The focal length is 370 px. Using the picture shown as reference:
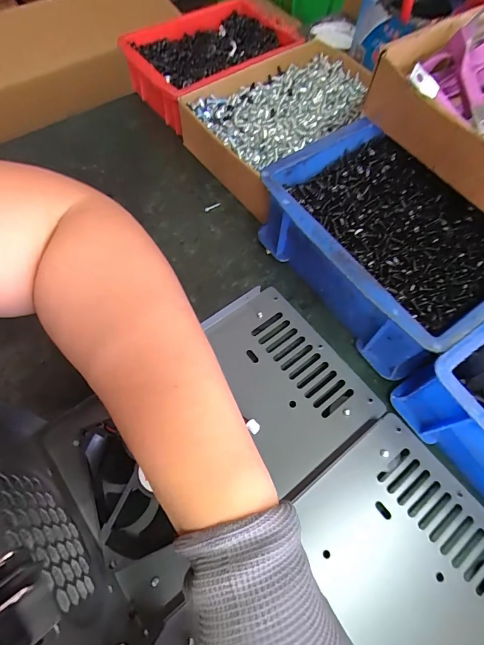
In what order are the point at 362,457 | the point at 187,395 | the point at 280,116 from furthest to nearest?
the point at 280,116 > the point at 362,457 > the point at 187,395

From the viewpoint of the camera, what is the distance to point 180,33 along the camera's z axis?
0.469 m

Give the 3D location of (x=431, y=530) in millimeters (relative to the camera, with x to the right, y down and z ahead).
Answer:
(136, 149, 265)

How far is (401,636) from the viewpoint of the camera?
0.238 m

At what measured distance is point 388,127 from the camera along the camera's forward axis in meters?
0.340

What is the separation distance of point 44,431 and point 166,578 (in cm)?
13.3

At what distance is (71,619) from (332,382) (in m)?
0.225

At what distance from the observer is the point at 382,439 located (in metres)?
0.289

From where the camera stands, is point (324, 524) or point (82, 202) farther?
point (324, 524)

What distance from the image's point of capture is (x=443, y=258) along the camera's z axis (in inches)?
13.13

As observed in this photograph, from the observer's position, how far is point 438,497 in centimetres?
27.4

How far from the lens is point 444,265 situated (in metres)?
0.330

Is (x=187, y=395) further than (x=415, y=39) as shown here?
No

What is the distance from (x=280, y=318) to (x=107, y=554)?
0.707 ft

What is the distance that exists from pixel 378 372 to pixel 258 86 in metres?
0.353

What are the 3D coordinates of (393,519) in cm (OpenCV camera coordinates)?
(10.9, 14.2, 26.7)

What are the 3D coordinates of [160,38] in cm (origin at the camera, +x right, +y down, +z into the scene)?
(-9.8, -34.2, 44.5)

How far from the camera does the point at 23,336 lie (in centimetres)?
29.3

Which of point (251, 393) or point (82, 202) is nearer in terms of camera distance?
point (82, 202)

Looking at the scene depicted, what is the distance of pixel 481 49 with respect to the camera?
344 mm

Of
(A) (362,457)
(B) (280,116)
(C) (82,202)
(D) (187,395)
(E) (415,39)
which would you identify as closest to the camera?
(D) (187,395)

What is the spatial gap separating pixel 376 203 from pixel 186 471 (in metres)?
0.313

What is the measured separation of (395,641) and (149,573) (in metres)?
0.164
